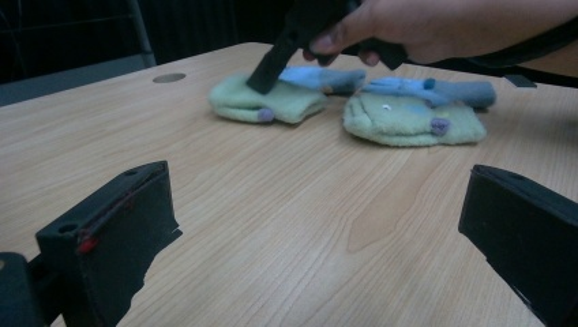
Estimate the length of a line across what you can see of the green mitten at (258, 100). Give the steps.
Actual span ~ 11.4 cm
Endpoints: (209, 92), (319, 110)
Apparent span = sqrt((319 - 209)**2 + (110 - 92)**2) = 111 px
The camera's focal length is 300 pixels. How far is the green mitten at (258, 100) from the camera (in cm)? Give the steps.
Depth = focal length * actual span / apparent span = 300 * 11.4 / 111 = 30.8 cm
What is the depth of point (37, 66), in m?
1.248
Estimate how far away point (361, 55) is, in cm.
28.4
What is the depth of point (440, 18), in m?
0.222
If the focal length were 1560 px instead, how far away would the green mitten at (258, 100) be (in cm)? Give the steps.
Depth = focal length * actual span / apparent span = 1560 * 11.4 / 111 = 160.2 cm
